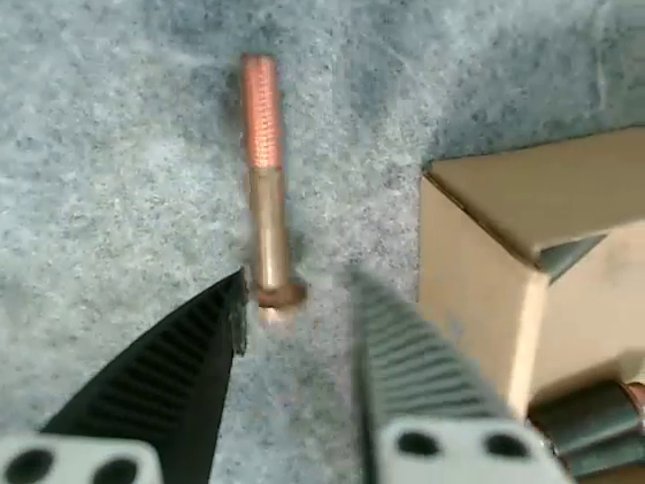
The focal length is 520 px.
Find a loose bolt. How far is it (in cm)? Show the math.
Location: (268, 199)
Endpoints: (251, 56), (283, 307)
Apparent span = √((283 - 251)² + (307 - 56)²) = 253 px
Real span ≈ 7.4 cm
Depth = focal length × real span / apparent span = 520 × 7.4 / 253 = 15.2 cm
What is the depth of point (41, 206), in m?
0.142
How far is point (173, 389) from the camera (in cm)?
9.3
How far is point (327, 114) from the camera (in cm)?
14.3
